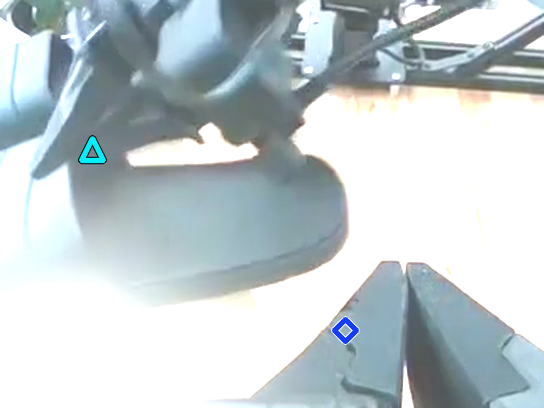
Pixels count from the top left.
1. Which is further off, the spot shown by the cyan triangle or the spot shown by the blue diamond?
spot shown by the cyan triangle
